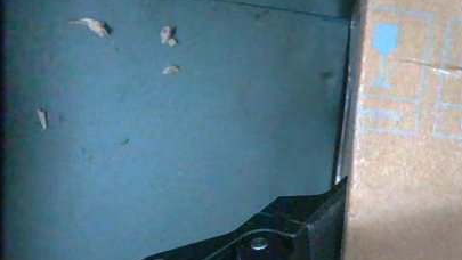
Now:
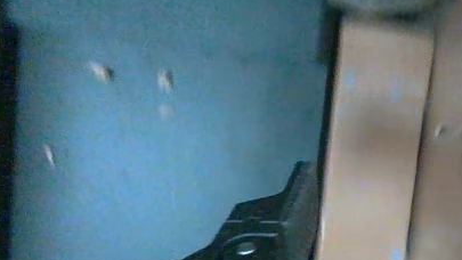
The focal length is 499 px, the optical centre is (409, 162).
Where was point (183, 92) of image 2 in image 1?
[188, 50]
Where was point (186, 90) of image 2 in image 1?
[192, 47]
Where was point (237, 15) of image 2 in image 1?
out of view
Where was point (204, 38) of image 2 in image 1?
out of view
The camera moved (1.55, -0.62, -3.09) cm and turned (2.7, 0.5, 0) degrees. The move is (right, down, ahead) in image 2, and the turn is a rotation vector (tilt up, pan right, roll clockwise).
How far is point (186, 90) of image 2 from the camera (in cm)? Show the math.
Match in image 1: (192, 47)
Lens distortion: small
Corrected for the turn = (192, 47) rotated by (-2.7, -0.5, 0) degrees = (189, 71)
Parallax in y = 71 - 90 = -19 px
Pixels from centre = 71 - 162 = -91 px
Depth = (focal length * move down - pixels from centre * move ahead) / parallax = (499 * (-0.62) - (-91) * (-3.09)) / (-19) = (-309.38 - 281.19) / (-19) = -590.57 / (-19) = 31.1 cm
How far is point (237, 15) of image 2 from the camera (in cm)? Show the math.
Match in image 1: out of view, so can't triangulate
Depth by eye ~ 30.4 cm
